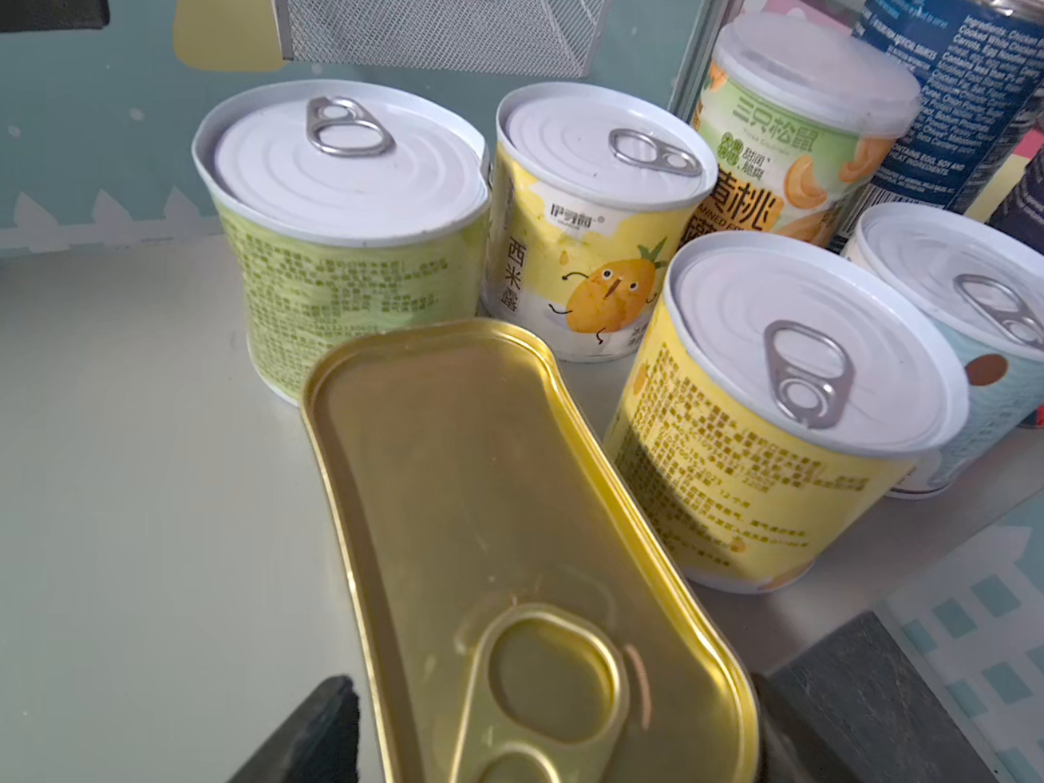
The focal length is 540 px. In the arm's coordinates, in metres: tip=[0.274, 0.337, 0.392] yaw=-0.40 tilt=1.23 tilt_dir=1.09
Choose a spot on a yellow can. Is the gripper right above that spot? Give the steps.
Yellow can: at (602, 167)
Spot straight below the gripper: (538, 714)
Gap right in the picture ≈ 0.015 m
Gap up in the picture ≈ 0.140 m
Picture right, in the arm's axes = (cos(yaw), sin(yaw)) = (cos(-0.40), sin(-0.40)) = (0.921, -0.389)
Picture up, in the arm's axes = (-sin(yaw), cos(yaw)) = (0.389, 0.921)
Move = gap right · picture right + gap up · picture up = 0.015 · (0.921, -0.389) + 0.140 · (0.389, 0.921) = (0.068, 0.123) m
Goal = tip + move = (0.274, 0.337) + (0.068, 0.123) = (0.342, 0.460) m
Distance to move = √(0.068² + 0.123²) = 0.141 m
Lined up (within 0.02 m)? 0.141 ≥ 0.02, so no
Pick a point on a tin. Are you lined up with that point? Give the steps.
Tin: at (543, 613)
Spot straight below the gripper: (538, 714)
Gap right in the picture ≈ -0.004 m
Gap up in the picture ≈ 0.008 m
Picture right, in the arm's axes = (cos(yaw), sin(yaw)) = (cos(-0.40), sin(-0.40)) = (0.921, -0.389)
Picture up, in the arm's axes = (-sin(yaw), cos(yaw)) = (0.389, 0.921)
Move = gap right · picture right + gap up · picture up = -0.004 · (0.921, -0.389) + 0.008 · (0.389, 0.921) = (-0.001, 0.009) m
Goal = tip + move = (0.274, 0.337) + (-0.001, 0.009) = (0.273, 0.346) m
Distance to move = √((-0.001)² + 0.009²) = 0.009 m
Lined up (within 0.02 m)? 0.009 < 0.02, so yes
